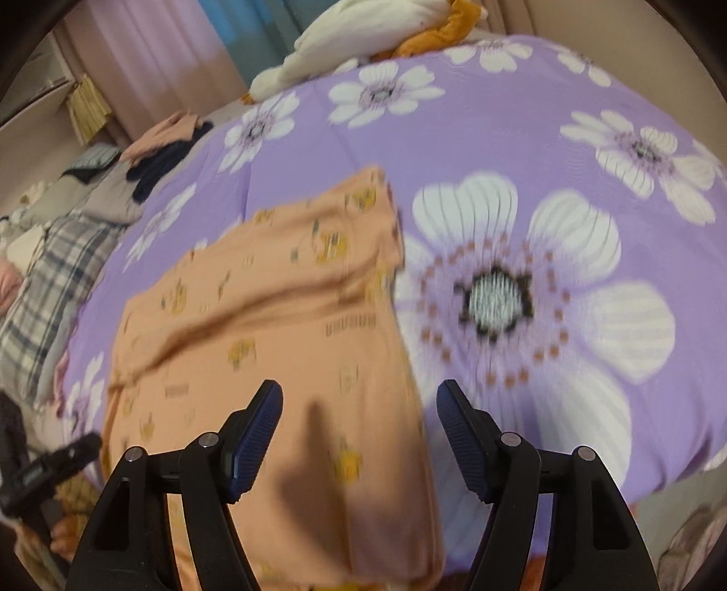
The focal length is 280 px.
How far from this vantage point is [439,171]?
0.235 metres

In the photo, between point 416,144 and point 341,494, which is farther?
point 416,144

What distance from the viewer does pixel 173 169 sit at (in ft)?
2.025

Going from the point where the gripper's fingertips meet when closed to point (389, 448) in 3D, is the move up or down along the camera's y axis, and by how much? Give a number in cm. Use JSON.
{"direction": "down", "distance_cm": 2.5}

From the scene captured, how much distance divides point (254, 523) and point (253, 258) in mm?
210

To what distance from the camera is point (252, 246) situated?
0.250 m

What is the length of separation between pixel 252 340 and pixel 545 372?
180 mm

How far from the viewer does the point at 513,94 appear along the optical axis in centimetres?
30.4

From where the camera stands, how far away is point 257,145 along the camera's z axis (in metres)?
0.488

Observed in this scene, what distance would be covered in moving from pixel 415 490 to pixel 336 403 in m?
0.058

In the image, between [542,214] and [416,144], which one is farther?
[416,144]

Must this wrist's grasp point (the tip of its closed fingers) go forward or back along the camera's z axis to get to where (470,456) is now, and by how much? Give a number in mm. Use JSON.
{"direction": "back", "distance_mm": 56}

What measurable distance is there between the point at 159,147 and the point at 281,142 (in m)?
0.498

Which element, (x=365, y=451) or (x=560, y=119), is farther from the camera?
(x=560, y=119)

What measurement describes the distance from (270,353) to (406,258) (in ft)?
0.358

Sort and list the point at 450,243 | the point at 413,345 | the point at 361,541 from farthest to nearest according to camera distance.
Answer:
the point at 450,243 → the point at 413,345 → the point at 361,541

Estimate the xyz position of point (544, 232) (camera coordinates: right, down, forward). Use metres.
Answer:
(0.124, -0.055, 0.157)

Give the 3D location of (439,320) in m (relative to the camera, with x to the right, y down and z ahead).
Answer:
(0.042, 0.004, 0.150)

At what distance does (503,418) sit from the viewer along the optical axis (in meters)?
0.111

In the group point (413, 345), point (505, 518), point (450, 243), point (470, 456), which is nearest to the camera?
point (505, 518)

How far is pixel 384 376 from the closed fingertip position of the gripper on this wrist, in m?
0.012

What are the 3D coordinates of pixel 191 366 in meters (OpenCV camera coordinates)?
(-0.138, 0.044, 0.193)

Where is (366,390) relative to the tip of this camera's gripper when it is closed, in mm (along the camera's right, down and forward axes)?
(1, 2, 5)

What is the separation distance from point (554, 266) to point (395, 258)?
0.102 m

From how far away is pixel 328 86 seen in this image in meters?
0.463

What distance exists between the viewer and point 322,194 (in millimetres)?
256

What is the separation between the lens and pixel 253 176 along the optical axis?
399mm
